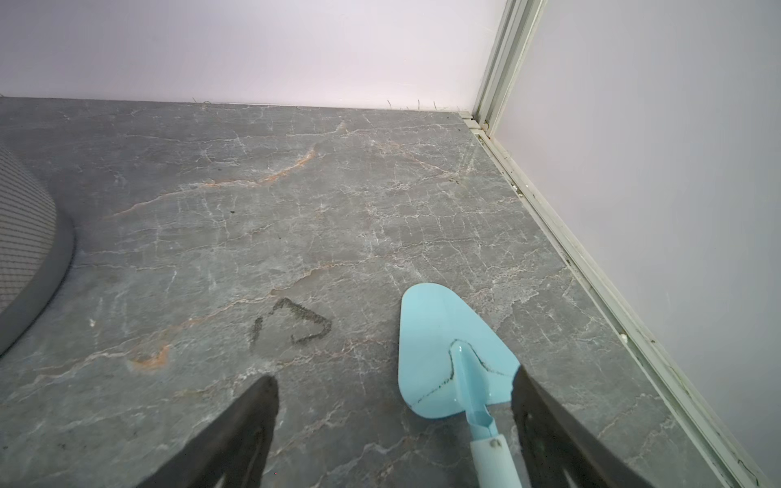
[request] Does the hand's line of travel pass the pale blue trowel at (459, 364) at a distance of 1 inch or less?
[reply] No
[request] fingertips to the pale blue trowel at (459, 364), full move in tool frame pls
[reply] Right by 3.7 cm, then down by 4.0 cm, then forward by 4.3 cm
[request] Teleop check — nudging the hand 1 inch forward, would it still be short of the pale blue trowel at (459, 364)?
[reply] Yes
